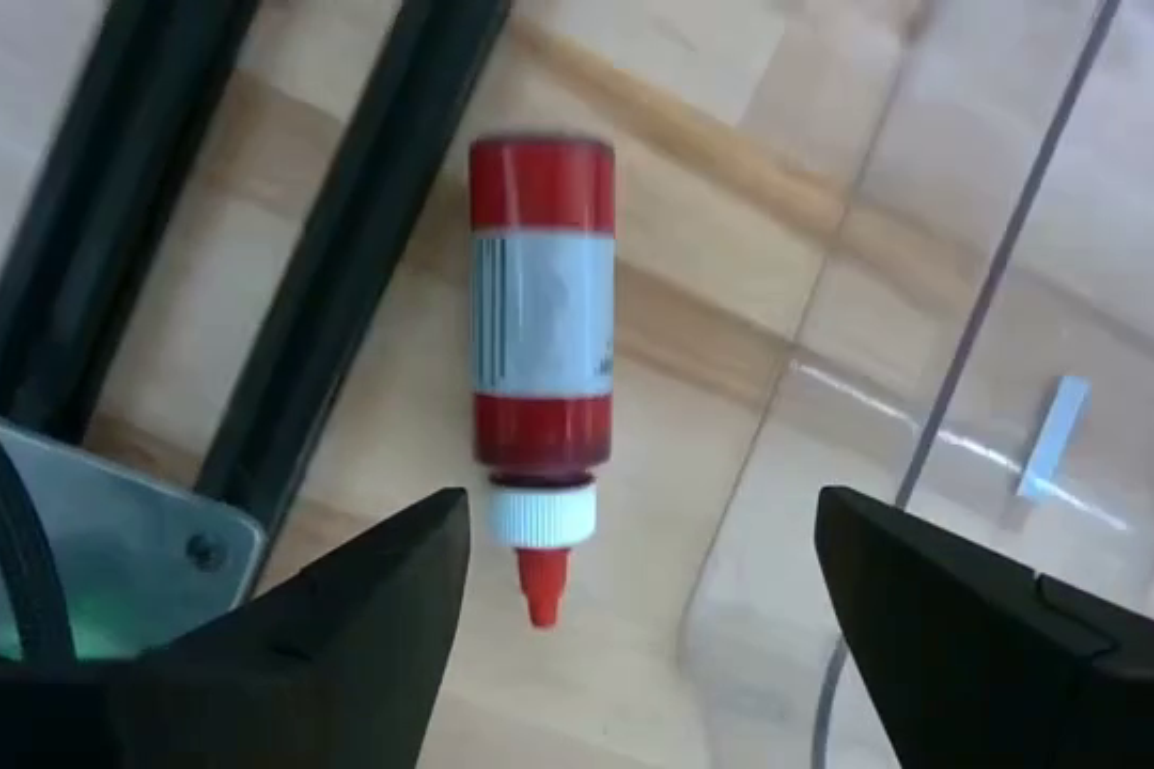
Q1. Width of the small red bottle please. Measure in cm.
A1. 3.2

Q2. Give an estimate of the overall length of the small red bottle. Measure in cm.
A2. 12.0

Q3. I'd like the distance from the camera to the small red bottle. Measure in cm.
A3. 15.6

